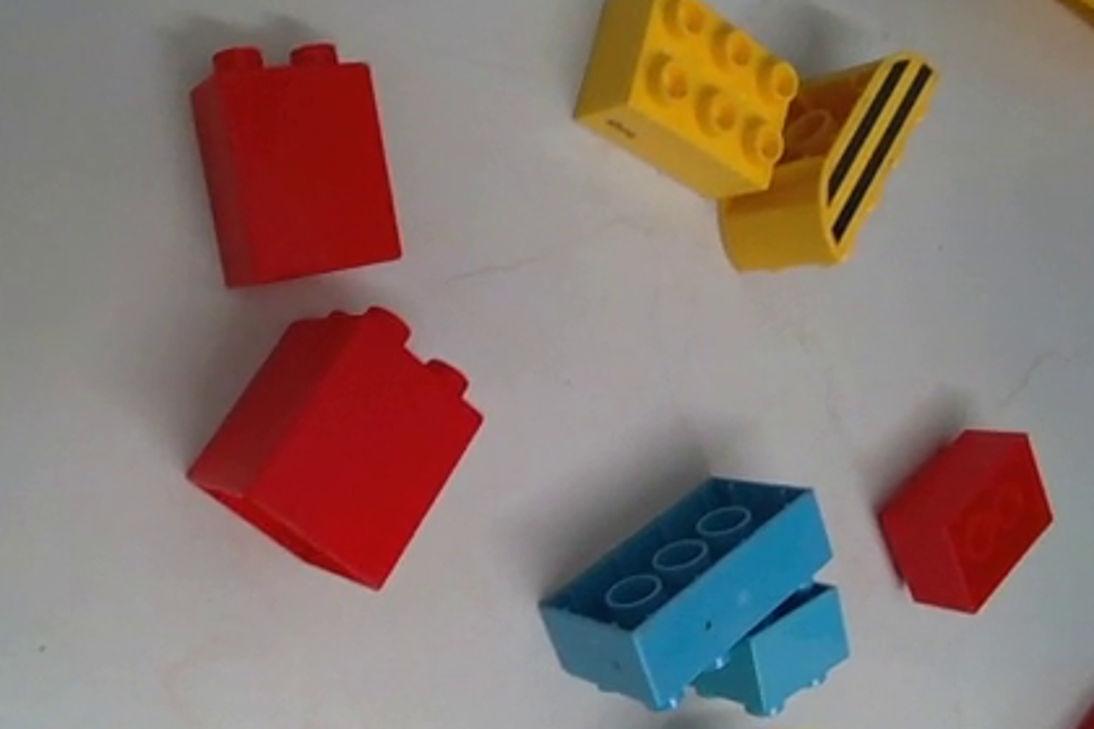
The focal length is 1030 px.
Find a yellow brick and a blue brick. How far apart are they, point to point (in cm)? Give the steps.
Yellow brick: pixel (683, 89), depth ≈ 22.7 cm
Blue brick: pixel (683, 589), depth ≈ 22.1 cm
Gap across the image ≈ 11.0 cm
Depth gap = 22.7 − 22.1 = 0.6 cm
Distance = √(gap across the image² + depth gap²) = √(11.0² + 0.6²) = 11.0 cm
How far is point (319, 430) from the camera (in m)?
0.17
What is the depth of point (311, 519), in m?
0.17
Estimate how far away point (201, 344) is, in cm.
19.6
